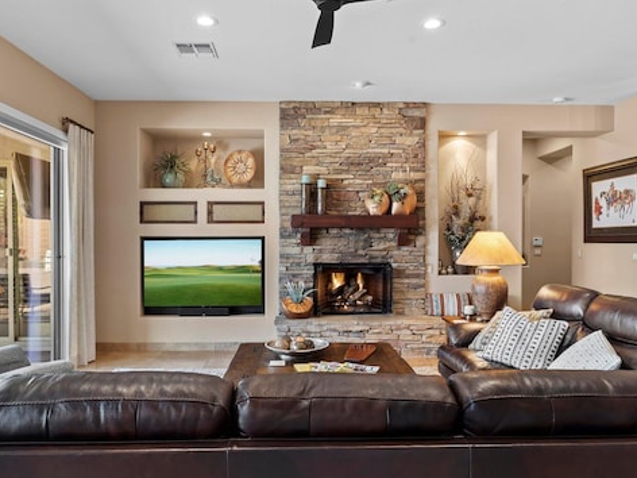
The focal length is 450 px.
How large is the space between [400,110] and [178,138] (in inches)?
107

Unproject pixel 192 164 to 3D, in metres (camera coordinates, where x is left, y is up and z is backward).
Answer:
(1.56, 0.93, -5.48)

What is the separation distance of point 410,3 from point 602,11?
4.34 feet

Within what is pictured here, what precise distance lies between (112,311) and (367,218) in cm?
306

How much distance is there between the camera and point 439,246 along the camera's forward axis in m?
5.43

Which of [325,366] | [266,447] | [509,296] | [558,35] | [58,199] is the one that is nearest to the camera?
[266,447]

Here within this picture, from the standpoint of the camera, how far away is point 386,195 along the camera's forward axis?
4.99m

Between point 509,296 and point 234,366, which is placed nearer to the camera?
point 234,366

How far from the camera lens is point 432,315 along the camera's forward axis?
509cm

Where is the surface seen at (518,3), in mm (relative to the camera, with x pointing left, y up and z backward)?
(-1304, 1535, -2967)

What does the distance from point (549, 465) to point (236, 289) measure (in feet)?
14.0

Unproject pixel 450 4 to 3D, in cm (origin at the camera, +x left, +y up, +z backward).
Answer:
(-86, 153, -297)

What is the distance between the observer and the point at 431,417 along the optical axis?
114 centimetres

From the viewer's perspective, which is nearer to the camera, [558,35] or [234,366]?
[234,366]

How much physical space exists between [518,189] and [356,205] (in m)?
1.90

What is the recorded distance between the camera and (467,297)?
5.12m

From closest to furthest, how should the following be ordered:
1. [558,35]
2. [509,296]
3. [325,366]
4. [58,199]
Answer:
[325,366], [558,35], [58,199], [509,296]

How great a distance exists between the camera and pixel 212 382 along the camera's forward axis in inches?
47.7

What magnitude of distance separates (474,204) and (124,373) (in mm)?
4901

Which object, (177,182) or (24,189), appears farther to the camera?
(177,182)

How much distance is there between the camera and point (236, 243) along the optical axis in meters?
5.05

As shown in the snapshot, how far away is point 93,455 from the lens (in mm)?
1028

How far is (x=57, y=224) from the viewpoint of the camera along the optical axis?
14.5ft
